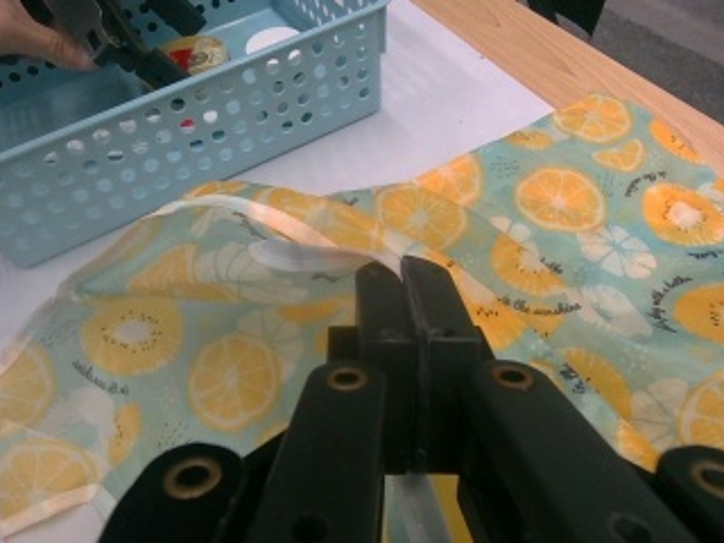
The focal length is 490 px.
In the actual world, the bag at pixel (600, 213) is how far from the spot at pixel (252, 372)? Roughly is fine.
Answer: 8 inches
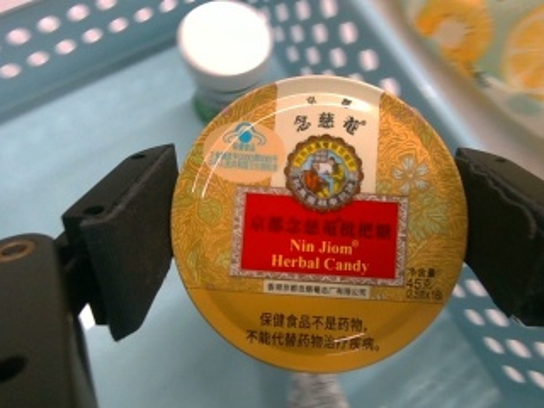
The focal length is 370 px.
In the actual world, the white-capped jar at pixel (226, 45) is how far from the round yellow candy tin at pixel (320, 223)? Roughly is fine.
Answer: 5 inches
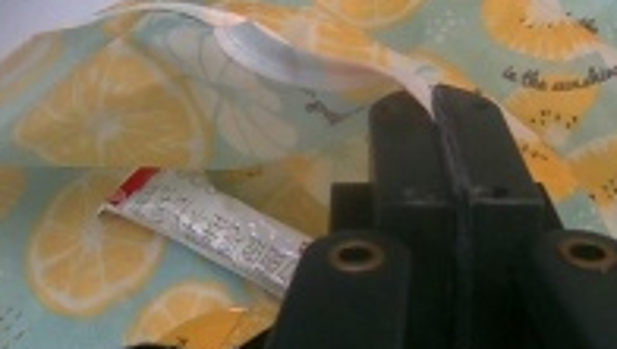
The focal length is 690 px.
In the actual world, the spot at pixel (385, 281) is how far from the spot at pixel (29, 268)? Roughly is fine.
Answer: 7 inches
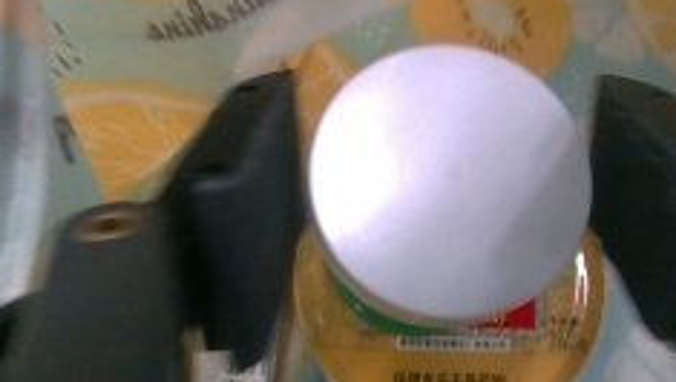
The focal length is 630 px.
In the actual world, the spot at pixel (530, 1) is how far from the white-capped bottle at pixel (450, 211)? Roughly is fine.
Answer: 5 inches
